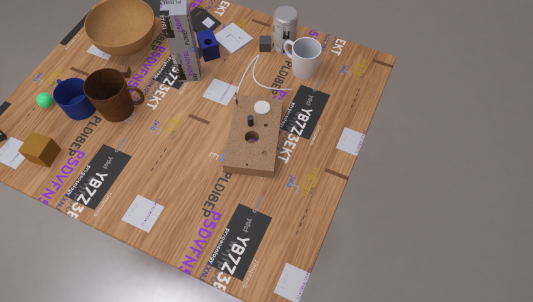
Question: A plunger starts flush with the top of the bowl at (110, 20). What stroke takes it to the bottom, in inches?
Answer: 3

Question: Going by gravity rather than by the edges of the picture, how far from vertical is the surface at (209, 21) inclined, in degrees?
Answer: 73

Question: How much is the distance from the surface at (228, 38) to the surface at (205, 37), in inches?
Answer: 3

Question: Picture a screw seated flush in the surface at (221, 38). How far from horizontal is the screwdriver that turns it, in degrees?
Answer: 89

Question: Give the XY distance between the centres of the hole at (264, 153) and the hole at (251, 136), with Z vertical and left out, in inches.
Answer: 2

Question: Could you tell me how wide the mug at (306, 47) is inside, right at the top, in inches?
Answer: 3

